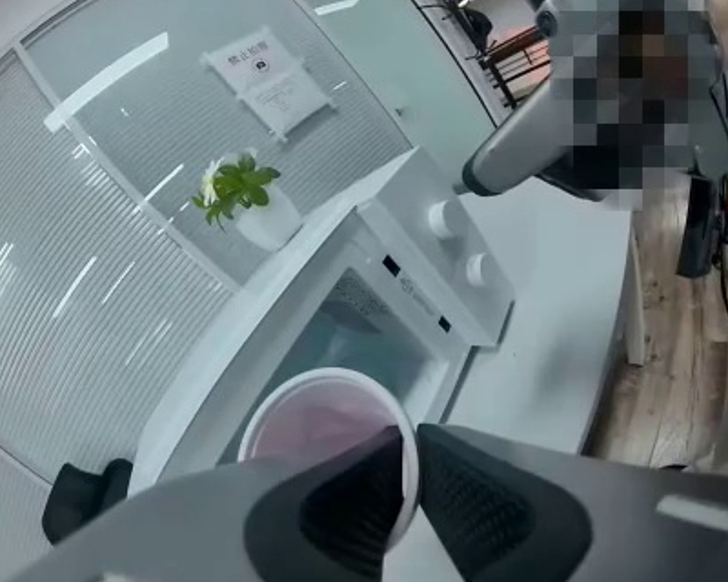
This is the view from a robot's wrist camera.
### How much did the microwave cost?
I can't tell from the photo how much the microwave cost.

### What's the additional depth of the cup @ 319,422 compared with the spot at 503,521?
7.3 cm.

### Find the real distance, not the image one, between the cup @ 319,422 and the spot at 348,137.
131.9 cm.

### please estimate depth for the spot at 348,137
119.3 cm.

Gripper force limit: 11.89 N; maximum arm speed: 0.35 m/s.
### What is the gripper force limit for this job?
The gripper force limit is 11.89 N.

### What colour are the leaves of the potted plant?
The plant's leaves are green.

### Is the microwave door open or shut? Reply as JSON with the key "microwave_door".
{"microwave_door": "open"}

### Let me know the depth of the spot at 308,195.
111.9 cm.

